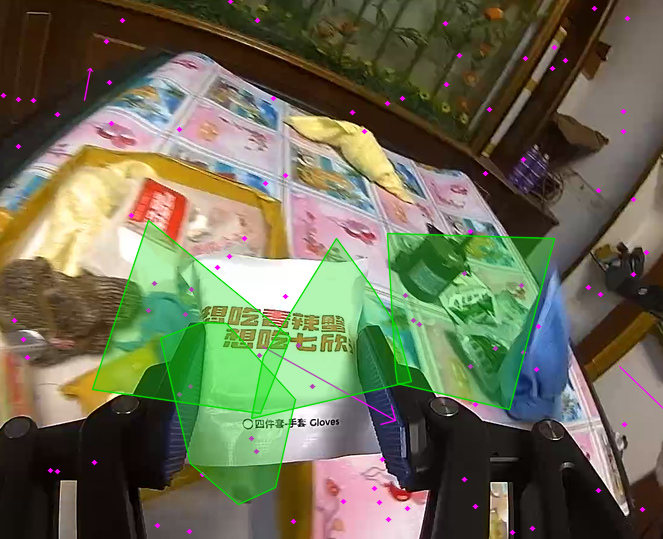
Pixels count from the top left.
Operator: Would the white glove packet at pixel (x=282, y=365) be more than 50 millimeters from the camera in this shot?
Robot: Yes.
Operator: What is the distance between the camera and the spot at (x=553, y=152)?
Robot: 1594 millimeters.
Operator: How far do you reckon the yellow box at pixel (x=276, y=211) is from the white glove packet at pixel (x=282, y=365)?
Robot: 226 millimeters.
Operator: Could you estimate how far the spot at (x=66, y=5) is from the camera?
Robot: 857 millimeters.
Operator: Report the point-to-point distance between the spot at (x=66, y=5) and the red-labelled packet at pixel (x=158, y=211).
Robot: 1364 millimeters.
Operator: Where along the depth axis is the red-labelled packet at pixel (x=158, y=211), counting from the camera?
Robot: 244 millimeters.
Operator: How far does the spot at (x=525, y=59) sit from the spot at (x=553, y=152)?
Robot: 497 millimeters.
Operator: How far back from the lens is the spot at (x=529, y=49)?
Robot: 1298 millimeters.
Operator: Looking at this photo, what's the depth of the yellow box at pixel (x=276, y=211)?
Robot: 323 millimeters.
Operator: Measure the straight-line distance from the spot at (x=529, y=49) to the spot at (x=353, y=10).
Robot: 810 millimeters.
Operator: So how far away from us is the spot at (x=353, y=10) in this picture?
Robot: 1194 millimeters.
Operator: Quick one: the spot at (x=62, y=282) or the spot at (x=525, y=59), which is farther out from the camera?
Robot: The spot at (x=525, y=59).
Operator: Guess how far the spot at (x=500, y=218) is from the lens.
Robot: 1658 millimeters.
